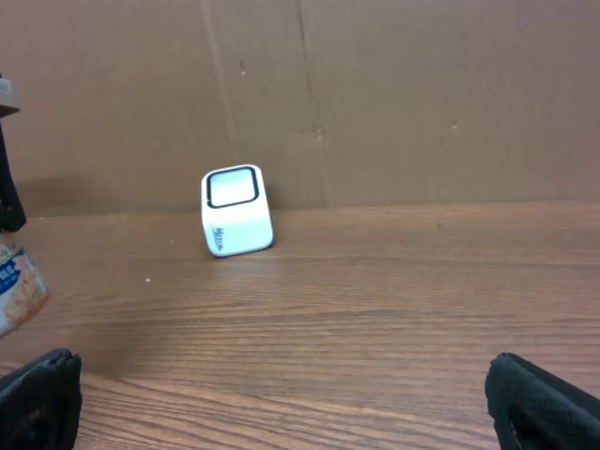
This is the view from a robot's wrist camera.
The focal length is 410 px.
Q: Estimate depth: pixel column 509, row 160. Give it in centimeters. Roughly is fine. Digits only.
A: 55
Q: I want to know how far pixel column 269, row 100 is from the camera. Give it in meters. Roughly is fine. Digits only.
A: 0.61
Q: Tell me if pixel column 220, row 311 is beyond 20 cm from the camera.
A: yes
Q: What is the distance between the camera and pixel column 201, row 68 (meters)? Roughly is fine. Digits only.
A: 0.61
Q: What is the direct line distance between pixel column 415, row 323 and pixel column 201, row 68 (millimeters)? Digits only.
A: 481
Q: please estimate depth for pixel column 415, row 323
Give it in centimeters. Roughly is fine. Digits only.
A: 38
